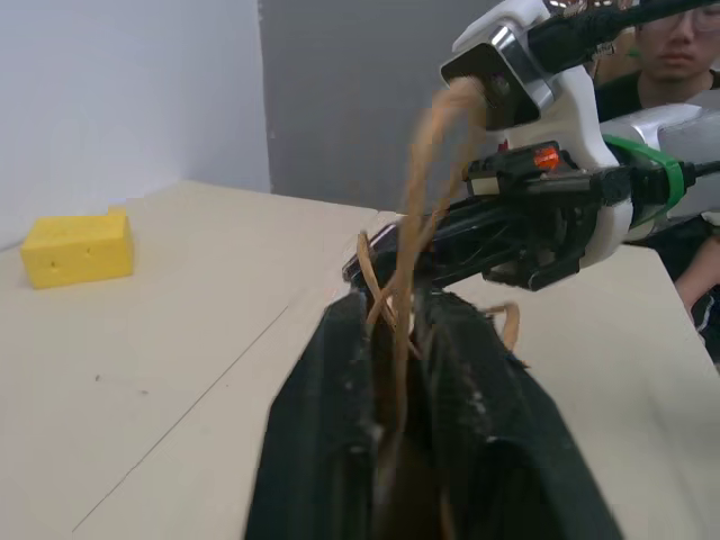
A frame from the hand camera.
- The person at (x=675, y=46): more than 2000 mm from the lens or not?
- nope
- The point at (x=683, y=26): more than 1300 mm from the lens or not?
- nope
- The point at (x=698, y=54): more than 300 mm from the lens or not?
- yep
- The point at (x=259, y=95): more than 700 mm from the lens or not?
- yep
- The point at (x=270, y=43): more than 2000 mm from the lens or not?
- nope
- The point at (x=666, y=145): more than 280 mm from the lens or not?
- nope
